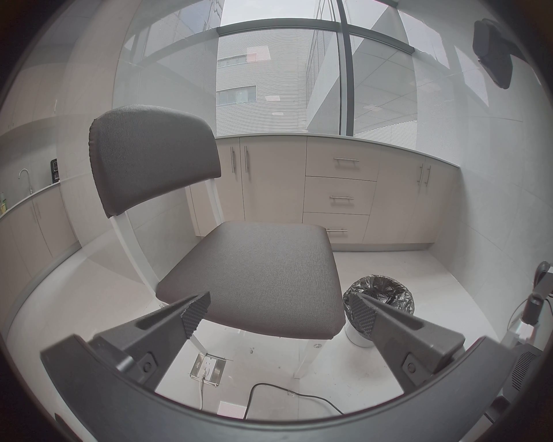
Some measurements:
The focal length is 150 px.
For point column 276, row 245 and point column 263, row 283, whose distance to the camera is larger?
Point column 276, row 245.

For point column 229, row 234 and point column 302, row 207, whose distance to the camera is larger?
Point column 302, row 207.

For point column 270, row 268 and point column 221, row 230, whose distance to the camera is larger?
Point column 221, row 230.

Depth of point column 354, row 220 from the viewer? Roughly is fine. Write numbers in words.
Nine hundred eleven millimetres.

